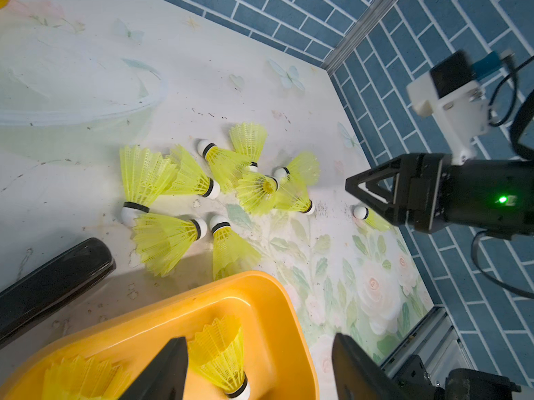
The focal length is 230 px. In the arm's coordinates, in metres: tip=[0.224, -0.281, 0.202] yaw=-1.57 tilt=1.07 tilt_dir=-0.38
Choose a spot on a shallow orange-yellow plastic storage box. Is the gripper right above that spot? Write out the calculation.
Shallow orange-yellow plastic storage box: pixel (249, 295)
Where the gripper would land: (157, 340)
Error right in the image ≈ 0.100 m
Error up in the image ≈ 0.047 m
Image right, in the arm's axes = (cos(yaw), sin(yaw)) = (cos(-1.57), sin(-1.57)) = (0.001, -1.000)
Image up, in the arm's axes = (-sin(yaw), cos(yaw)) = (1.000, 0.001)
Move = error right × image right + error up × image up = 0.100 × (0.001, -1.000) + 0.047 × (1.000, 0.001) = (0.047, -0.100) m
Target = tip + move = (0.224, -0.281) + (0.047, -0.100) = (0.271, -0.381) m
Length of the move = √(0.047² + (-0.100)²) = 0.110 m
Lined up (within 0.02 m)? 0.110 ≥ 0.02, so no
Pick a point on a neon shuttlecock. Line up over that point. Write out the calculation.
Neon shuttlecock: pixel (147, 170)
Where the gripper would land: (157, 340)
Error right in the image ≈ -0.049 m
Error up in the image ≈ 0.152 m
Image right, in the arm's axes = (cos(yaw), sin(yaw)) = (cos(-1.57), sin(-1.57)) = (0.001, -1.000)
Image up, in the arm's axes = (-sin(yaw), cos(yaw)) = (1.000, 0.001)
Move = error right × image right + error up × image up = -0.049 × (0.001, -1.000) + 0.152 × (1.000, 0.001) = (0.152, 0.049) m
Target = tip + move = (0.224, -0.281) + (0.152, 0.049) = (0.376, -0.232) m
Length of the move = √(0.152² + 0.049²) = 0.160 m
Lined up before the move (within 0.02 m)? 0.160 ≥ 0.02, so no
